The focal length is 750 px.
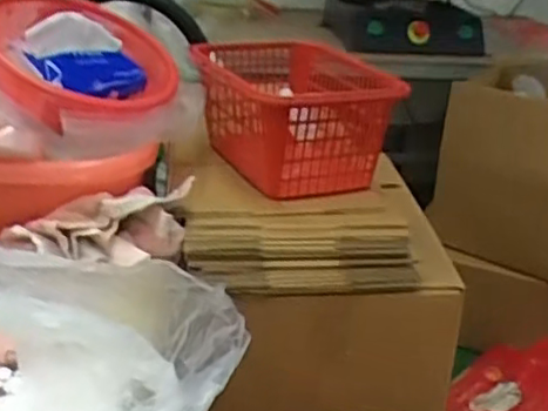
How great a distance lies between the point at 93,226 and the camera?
30.29 inches

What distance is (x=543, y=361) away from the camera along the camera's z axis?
1554mm

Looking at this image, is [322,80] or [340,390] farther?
[322,80]

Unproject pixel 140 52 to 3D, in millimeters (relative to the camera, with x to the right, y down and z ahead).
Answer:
(-166, -190, 932)

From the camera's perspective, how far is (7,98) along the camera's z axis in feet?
2.619

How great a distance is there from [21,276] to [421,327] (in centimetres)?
46.8

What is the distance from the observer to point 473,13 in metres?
1.754

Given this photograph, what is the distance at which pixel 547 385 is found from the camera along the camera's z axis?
59.09 inches

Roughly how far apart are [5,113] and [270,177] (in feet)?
0.985

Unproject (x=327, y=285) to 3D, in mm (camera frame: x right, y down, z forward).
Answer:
(59, 87, 813)

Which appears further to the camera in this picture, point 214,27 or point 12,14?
point 214,27

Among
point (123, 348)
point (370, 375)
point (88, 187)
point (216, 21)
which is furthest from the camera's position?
point (216, 21)

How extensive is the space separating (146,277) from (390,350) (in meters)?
0.390

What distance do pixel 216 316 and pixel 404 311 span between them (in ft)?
1.072

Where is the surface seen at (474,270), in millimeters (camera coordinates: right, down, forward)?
(450, 146, 1681)

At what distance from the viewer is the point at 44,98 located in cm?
78.9

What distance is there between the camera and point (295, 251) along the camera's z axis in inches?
31.70

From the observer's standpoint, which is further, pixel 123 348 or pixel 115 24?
pixel 115 24

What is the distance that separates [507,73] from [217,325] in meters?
1.343

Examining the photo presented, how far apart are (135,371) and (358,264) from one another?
31.4 centimetres

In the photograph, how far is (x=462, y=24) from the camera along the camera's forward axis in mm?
1731

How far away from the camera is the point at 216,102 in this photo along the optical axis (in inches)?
38.81

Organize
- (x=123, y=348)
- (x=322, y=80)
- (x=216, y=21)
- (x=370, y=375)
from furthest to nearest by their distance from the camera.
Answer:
(x=216, y=21) > (x=322, y=80) > (x=370, y=375) > (x=123, y=348)
